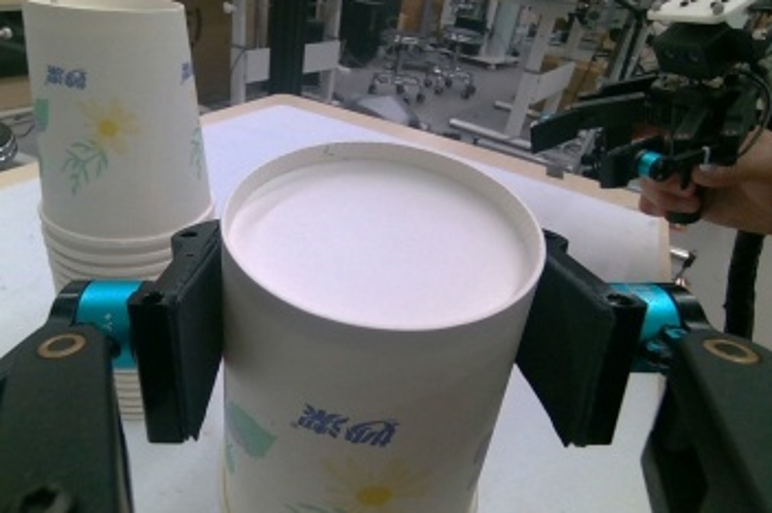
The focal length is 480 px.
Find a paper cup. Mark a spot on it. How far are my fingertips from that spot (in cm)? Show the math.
Where the fingertips would meet: pixel (360, 280), depth ≈ 11.4 cm
Paper cup: pixel (382, 244), depth ≈ 9.0 cm
Forward = object depth - fingertip depth = 9.0 - 11.4 = -2.4 cm
Right of the fingertips ≈ 0.2 cm
Down from the fingertips ≈ -0.8 cm
Total distance = √(forward² + right² + down²) = √((-2.4)² + 0.2² + (-0.8)²) = 2.5 cm
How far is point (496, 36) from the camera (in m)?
4.555
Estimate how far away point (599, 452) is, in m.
0.245
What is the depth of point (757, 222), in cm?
34.0
